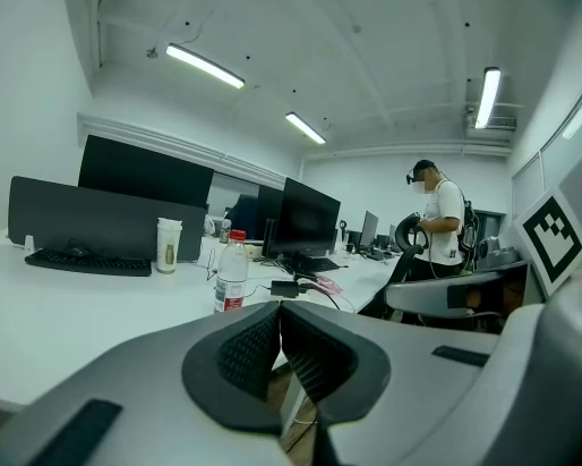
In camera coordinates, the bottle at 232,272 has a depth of 13.0 in.
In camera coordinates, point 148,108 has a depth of 74.2 in.
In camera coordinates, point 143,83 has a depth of 65.2 in.
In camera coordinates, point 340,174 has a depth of 161.2 in.
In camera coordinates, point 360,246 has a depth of 67.1 in.
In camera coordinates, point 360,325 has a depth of 2.8 in.
